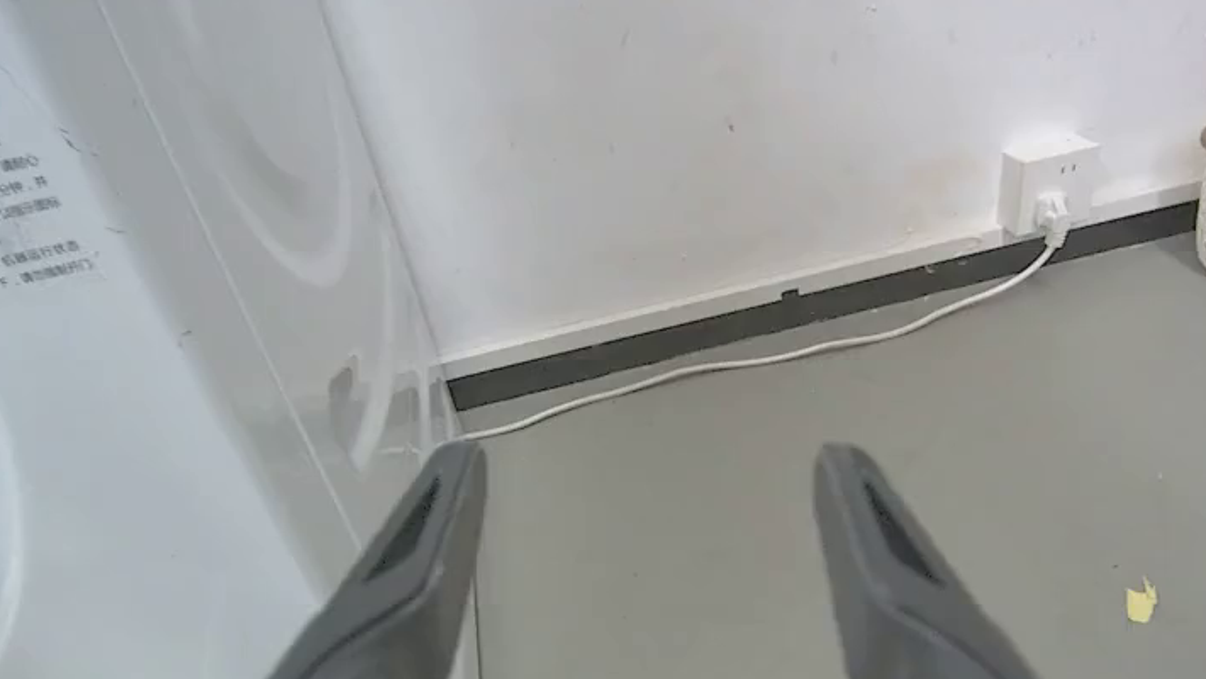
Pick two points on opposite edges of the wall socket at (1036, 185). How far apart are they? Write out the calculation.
True size ≈ 11.0 cm
Opposite edges: (998, 194), (1101, 172)
Size in pixels = √((1101 − 998)² + (194 − 172)²) = 105 px
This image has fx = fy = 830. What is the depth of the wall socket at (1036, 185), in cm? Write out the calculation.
Depth = focal length × true size ÷ size in pixels = 830 × 11.0 ÷ 105 = 87.0 cm
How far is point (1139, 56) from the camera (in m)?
0.86
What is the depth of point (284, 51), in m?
0.50
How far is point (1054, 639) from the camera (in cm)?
60.1
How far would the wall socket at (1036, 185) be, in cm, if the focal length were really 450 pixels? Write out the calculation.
Depth = focal length × true size ÷ size in pixels = 450 × 11.0 ÷ 105 = 47.1 cm
